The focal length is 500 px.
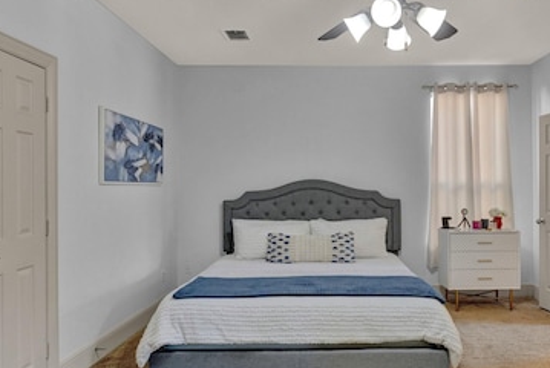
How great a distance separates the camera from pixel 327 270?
4.09 meters

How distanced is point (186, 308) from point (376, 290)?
124 cm

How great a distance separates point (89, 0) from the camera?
368 centimetres

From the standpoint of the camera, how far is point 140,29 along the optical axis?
4.45 meters

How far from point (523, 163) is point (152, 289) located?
4.15m

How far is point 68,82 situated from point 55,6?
45 centimetres

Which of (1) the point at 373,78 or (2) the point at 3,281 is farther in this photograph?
(1) the point at 373,78

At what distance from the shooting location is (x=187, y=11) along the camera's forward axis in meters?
3.91

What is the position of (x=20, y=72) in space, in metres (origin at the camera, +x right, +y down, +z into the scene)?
(-1.36, -0.60, 2.89)

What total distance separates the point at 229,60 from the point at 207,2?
5.42 ft

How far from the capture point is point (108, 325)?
3876 millimetres

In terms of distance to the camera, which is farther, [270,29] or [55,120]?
[270,29]

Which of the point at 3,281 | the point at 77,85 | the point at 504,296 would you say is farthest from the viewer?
the point at 504,296

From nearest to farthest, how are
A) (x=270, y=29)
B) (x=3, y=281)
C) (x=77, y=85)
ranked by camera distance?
1. (x=3, y=281)
2. (x=77, y=85)
3. (x=270, y=29)

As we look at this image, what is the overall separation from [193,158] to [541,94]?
385 centimetres

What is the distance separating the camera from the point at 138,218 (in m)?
4.53

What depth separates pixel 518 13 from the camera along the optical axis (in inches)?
145

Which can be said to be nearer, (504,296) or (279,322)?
(279,322)

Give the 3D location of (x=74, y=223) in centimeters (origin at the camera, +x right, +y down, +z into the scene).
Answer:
(-130, 26, 342)

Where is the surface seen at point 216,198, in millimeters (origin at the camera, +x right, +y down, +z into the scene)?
(-623, 165, 5619)

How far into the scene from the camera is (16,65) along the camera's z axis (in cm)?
285

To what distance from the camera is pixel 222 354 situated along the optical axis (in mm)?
3170

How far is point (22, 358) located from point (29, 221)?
749 mm
